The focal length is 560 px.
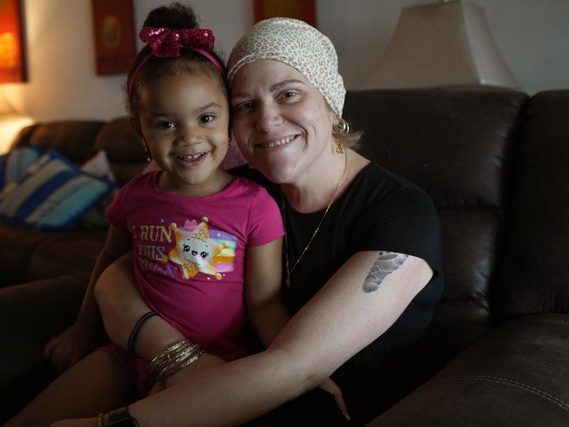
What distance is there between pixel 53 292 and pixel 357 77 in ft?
6.06

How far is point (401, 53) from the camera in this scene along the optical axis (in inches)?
84.4

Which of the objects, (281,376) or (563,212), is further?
(563,212)

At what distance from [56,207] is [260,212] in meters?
2.09

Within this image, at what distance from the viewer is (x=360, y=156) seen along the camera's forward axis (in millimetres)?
1277

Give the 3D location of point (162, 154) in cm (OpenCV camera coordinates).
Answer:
(-25, -12, 114)

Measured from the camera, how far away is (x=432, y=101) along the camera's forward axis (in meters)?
1.40

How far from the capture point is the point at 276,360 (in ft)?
2.98

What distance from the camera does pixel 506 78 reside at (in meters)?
2.10

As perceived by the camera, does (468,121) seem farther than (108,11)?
No

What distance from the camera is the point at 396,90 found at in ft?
4.86

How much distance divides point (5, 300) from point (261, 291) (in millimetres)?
630

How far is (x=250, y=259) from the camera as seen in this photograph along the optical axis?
3.84 ft

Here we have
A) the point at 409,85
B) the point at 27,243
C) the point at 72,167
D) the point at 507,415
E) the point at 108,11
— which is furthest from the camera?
the point at 108,11

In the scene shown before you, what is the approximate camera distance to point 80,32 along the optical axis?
4.05 metres

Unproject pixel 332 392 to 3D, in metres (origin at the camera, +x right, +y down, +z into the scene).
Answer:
(0.09, 0.32, 1.03)

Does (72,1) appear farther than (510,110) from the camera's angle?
Yes

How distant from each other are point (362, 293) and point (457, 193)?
49cm

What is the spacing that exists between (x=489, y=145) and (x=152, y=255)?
798 mm

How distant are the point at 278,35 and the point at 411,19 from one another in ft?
3.88

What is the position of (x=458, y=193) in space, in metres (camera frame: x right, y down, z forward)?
(0.40, -0.05, 1.32)

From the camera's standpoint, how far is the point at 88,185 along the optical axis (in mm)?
2987

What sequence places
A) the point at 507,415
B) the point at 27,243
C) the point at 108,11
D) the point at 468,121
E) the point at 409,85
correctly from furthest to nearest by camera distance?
the point at 108,11 → the point at 27,243 → the point at 409,85 → the point at 468,121 → the point at 507,415
